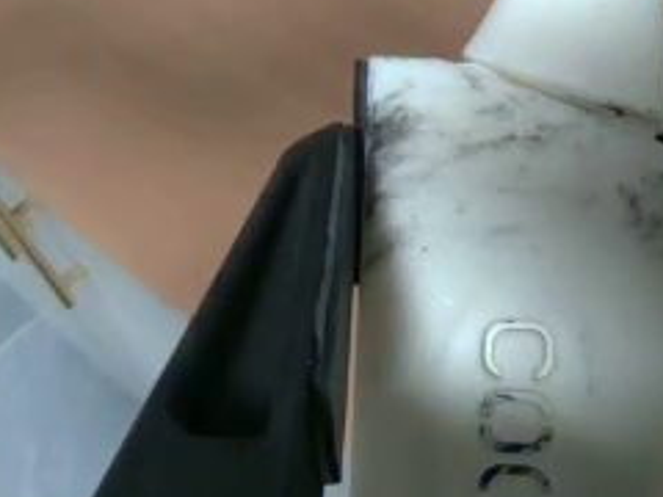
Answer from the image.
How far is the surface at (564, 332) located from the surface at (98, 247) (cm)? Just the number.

44.3

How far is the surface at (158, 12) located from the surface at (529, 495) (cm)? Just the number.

60.0

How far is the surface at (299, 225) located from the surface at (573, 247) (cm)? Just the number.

4.0

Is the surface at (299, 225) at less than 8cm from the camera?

Nope

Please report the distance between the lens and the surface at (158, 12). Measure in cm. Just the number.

66.3

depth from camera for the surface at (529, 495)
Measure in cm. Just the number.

11.9

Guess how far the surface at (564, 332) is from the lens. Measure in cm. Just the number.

12.6

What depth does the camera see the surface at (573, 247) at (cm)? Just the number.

13.0

